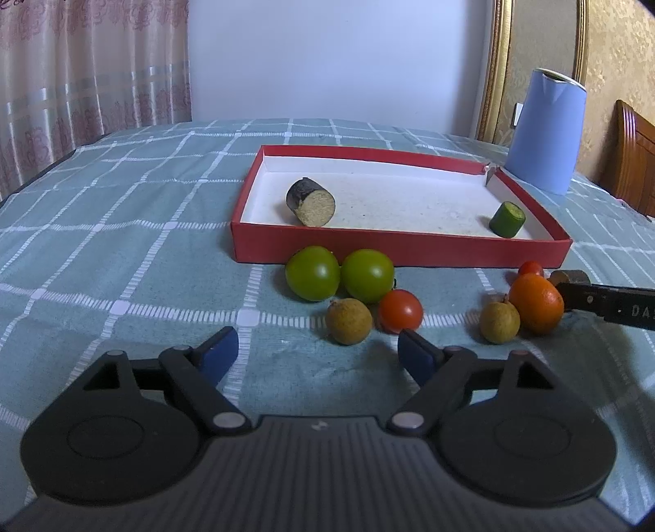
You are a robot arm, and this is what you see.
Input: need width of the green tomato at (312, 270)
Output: 32 millimeters
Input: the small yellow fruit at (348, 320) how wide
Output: 24 millimeters
